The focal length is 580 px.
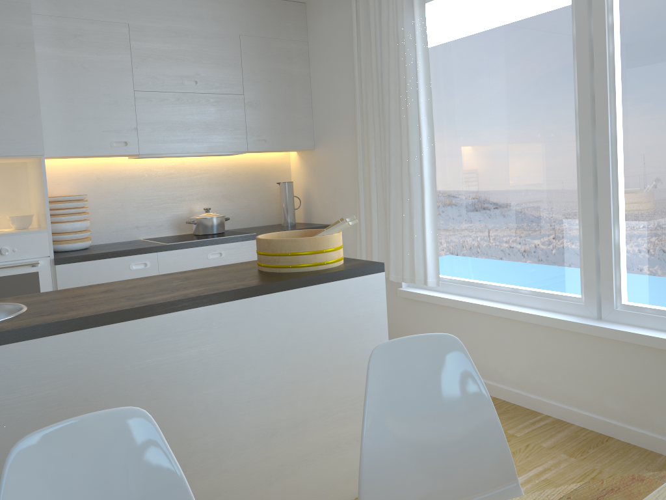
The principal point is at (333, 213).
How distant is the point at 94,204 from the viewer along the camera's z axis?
4.03 meters

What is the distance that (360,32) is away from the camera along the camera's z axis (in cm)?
394

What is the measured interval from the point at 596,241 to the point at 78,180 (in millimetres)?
3271

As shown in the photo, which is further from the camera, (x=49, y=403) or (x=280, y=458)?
(x=280, y=458)

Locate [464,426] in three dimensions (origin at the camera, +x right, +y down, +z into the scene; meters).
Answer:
(0.34, 0.55, 1.49)

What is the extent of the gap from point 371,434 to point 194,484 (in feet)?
2.89

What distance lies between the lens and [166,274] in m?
2.49

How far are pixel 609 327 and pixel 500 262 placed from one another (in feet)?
2.50

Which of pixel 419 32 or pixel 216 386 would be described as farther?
pixel 419 32

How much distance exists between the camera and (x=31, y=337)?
1668 mm

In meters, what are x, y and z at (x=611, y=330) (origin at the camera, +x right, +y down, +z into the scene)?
(1.29, 0.54, 2.67)

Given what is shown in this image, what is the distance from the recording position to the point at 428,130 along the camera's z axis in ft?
11.6

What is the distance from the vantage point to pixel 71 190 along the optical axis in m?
3.94

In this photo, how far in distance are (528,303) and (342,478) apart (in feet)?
4.75

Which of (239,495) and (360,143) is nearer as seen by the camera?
(239,495)

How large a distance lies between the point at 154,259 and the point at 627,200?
273cm

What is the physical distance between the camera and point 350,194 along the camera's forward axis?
429cm

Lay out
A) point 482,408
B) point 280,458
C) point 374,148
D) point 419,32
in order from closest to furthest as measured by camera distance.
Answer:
1. point 482,408
2. point 280,458
3. point 419,32
4. point 374,148

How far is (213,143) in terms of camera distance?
412 cm

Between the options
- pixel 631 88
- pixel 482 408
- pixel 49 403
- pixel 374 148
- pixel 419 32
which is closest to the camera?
pixel 482 408

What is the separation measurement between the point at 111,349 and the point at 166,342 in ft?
0.57

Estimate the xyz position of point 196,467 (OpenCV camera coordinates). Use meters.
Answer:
(-0.47, 0.87, 1.97)

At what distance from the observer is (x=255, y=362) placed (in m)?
2.09
